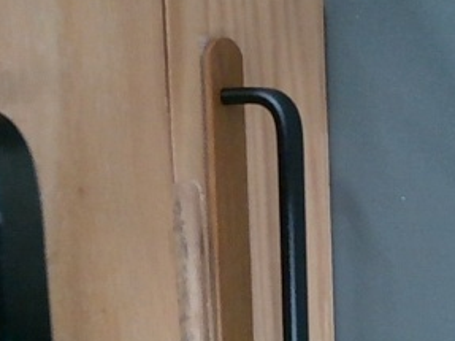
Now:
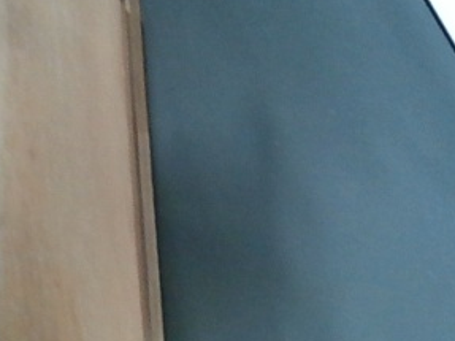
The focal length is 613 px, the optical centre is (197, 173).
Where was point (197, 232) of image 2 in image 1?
[389, 243]
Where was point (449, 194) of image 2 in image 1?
out of view
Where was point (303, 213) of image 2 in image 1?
out of view
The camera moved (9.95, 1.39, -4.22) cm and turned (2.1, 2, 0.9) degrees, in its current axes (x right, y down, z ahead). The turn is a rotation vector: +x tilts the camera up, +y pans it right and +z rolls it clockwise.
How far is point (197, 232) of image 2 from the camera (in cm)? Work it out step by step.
Match in image 1: (389, 243)
Lens distortion: small
Corrected for the turn = (389, 243) rotated by (-2.1, -2, -0.9) degrees = (368, 262)
Parallax in x = 368 − 197 = 171 px
Pixels from centre = 368 − 197 = 171 px
Depth = (focal length × move right − pixels from centre × move ahead) / parallax = (613 × 9.95 − 171 × (-4.22)) / 171 = (6099.35 − (-721.62)) / 171 = 6820.97 / 171 = 39.9 cm
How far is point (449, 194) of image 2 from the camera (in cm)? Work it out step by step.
Match in image 1: out of view, so can't triangulate
Depth ≈ 31.9 cm
